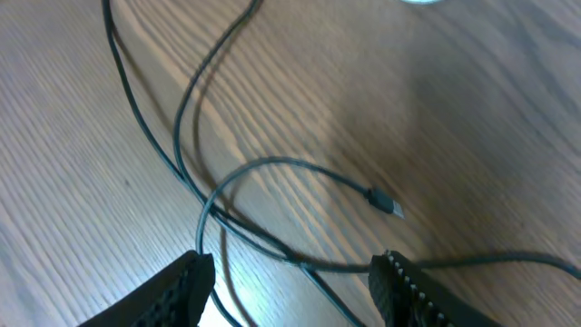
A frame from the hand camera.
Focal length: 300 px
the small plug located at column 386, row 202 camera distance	22.6 centimeters
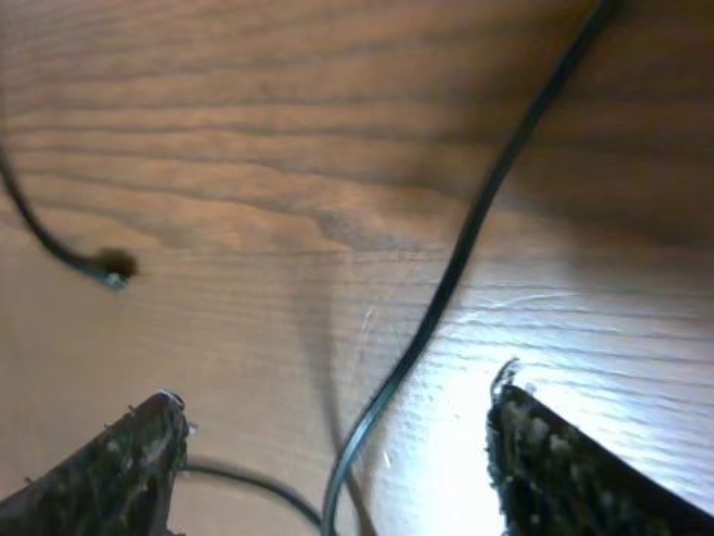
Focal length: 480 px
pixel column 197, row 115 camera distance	18.6 centimeters
